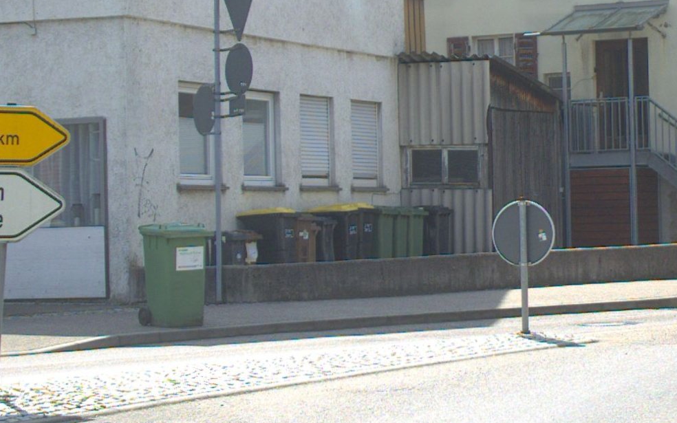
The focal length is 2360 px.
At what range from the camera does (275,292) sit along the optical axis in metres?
27.4

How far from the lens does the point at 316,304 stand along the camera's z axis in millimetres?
27032

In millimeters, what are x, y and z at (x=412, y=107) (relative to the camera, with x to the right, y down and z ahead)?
(1125, -1577, 35882)

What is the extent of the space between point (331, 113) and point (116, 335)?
10.2m

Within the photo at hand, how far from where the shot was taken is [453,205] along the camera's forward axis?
36.0m

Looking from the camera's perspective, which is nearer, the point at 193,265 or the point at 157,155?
the point at 193,265

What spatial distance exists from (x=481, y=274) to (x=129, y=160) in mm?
4683

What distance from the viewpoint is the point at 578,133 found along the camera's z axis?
1531 inches

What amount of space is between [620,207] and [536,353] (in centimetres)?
1871

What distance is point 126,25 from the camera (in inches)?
1102

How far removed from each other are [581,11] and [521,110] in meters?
4.80

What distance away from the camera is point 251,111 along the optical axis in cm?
3068

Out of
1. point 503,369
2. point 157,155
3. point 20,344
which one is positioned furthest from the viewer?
point 157,155

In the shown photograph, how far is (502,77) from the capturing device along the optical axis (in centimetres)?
3572

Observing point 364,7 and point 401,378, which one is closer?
point 401,378

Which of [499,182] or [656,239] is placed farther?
[656,239]

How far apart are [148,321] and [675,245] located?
9.11 meters

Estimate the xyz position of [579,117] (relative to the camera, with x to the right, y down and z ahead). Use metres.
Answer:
(4.02, -1.54, 39.11)

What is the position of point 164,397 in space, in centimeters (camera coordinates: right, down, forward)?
(-123, 131, 1675)

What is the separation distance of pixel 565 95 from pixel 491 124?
284 cm

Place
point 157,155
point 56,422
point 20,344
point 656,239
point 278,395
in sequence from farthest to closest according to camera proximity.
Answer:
point 656,239 > point 157,155 > point 20,344 > point 278,395 > point 56,422

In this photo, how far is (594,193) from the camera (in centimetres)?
3897

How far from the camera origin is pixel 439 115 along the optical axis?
1422 inches
